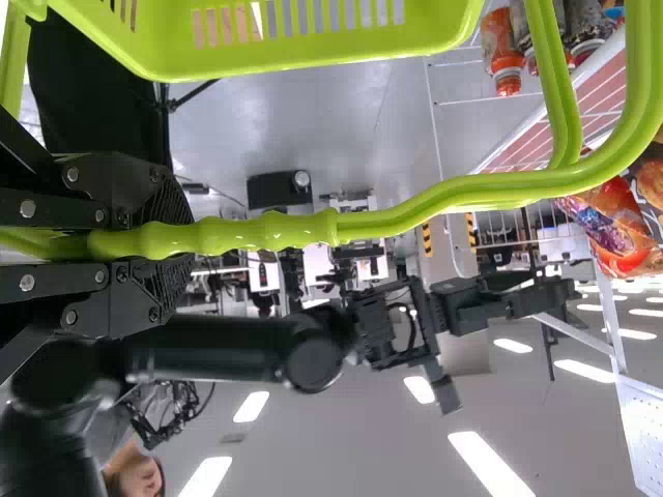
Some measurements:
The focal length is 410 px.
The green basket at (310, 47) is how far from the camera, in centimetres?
Maybe 33.2 cm.
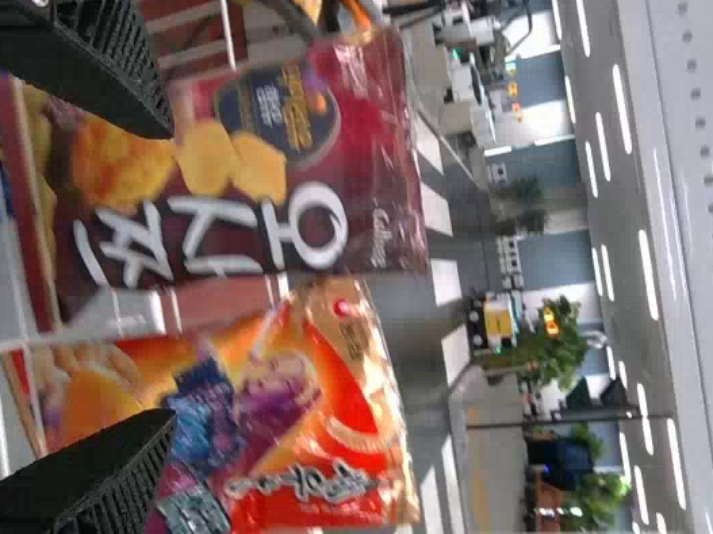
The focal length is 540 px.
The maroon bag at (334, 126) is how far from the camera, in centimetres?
Maybe 31.4 cm.
